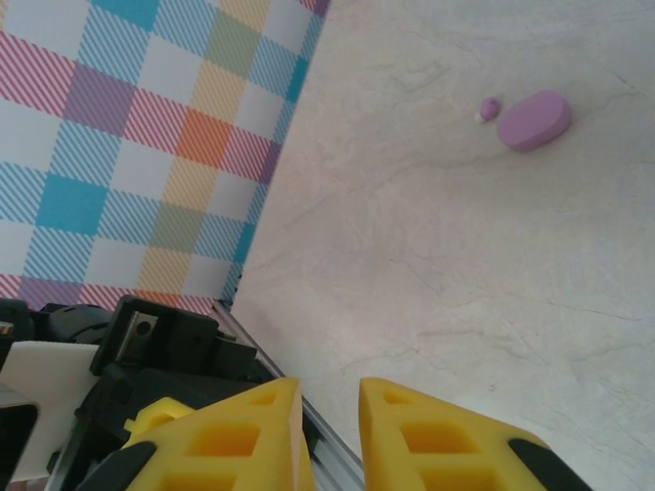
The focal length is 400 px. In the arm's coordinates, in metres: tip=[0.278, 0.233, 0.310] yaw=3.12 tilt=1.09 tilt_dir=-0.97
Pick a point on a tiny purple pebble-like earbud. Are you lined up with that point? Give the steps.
Tiny purple pebble-like earbud: pixel (489, 107)
Spot straight below the gripper: (648, 390)
Gap right in the picture ≈ -0.065 m
Gap up in the picture ≈ 0.272 m
Picture right, in the arm's axes = (cos(yaw), sin(yaw)) = (cos(3.12), sin(3.12)) = (-1.000, 0.022)
Picture up, in the arm's axes = (-sin(yaw), cos(yaw)) = (-0.022, -1.000)
Move = gap right · picture right + gap up · picture up = -0.065 · (-1.000, 0.022) + 0.272 · (-0.022, -1.000) = (0.059, -0.273) m
Goal = tip + move = (0.278, 0.233) + (0.059, -0.273) = (0.337, -0.040) m
Distance to move = √(0.059² + (-0.273)²) = 0.279 m
Lined up (within 0.02 m)? 0.279 ≥ 0.02, so no
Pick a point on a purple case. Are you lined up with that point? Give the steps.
Purple case: pixel (539, 118)
Spot straight below the gripper: (648, 390)
Gap right in the picture ≈ -0.020 m
Gap up in the picture ≈ 0.227 m
Picture right, in the arm's axes = (cos(yaw), sin(yaw)) = (cos(3.12), sin(3.12)) = (-1.000, 0.022)
Picture up, in the arm's axes = (-sin(yaw), cos(yaw)) = (-0.022, -1.000)
Move = gap right · picture right + gap up · picture up = -0.020 · (-1.000, 0.022) + 0.227 · (-0.022, -1.000) = (0.015, -0.227) m
Goal = tip + move = (0.278, 0.233) + (0.015, -0.227) = (0.293, 0.006) m
Distance to move = √(0.015² + (-0.227)²) = 0.227 m
Lined up (within 0.02 m)? 0.227 ≥ 0.02, so no
